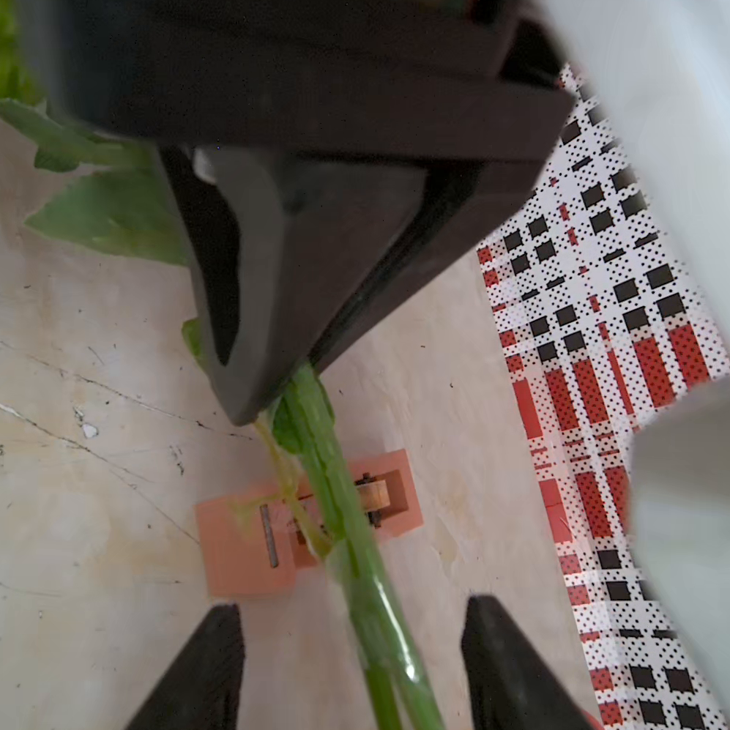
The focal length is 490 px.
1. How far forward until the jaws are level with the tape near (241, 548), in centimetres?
11.1
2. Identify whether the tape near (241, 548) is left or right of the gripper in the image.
left
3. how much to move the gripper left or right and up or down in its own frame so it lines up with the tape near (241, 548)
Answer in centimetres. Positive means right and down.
(-5.2, 9.1)
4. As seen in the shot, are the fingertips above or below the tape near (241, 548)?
below
